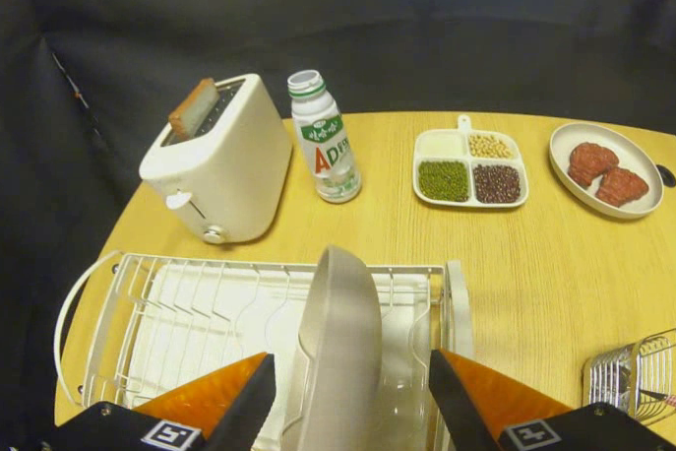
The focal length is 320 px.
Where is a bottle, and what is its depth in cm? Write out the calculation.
Pixel: (324, 140)
Edge pixels: (298, 144), (344, 129)
Span in pixels = √((344 − 298)² + (144 − 129)²) = 48 px
Physical span ≈ 5.4 cm
Depth = focal length × physical span / span in pixels = 320 × 5.4 / 48 = 36.0 cm
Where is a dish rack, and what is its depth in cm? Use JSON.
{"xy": [183, 322], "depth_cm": 34.4}
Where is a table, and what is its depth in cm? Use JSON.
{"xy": [586, 278], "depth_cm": 31.3}
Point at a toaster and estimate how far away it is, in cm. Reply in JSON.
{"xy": [217, 160], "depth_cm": 30.0}
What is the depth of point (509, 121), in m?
0.498
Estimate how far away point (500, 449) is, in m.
0.064
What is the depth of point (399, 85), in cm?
59.1
